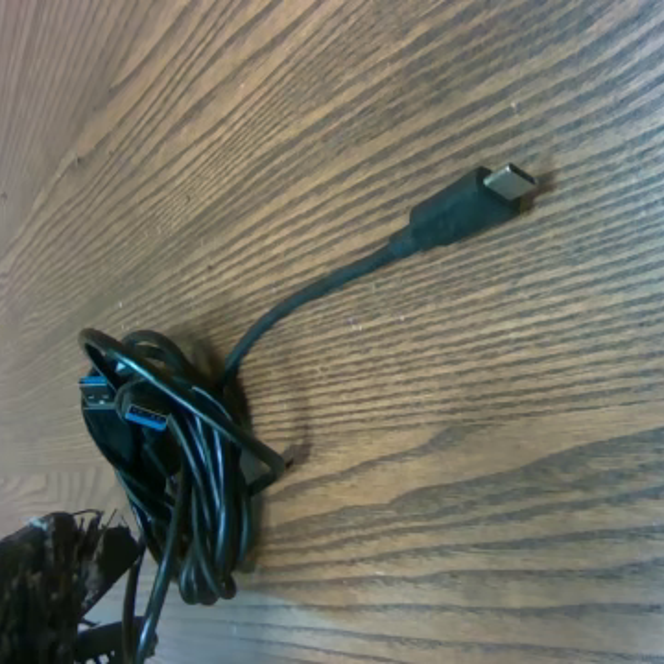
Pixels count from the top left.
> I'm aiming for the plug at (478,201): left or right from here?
right
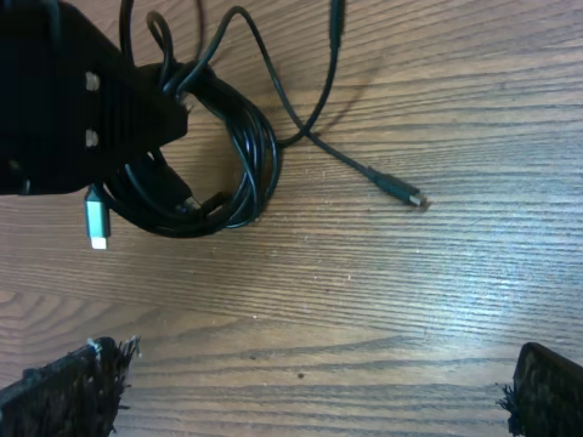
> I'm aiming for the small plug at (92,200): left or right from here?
left
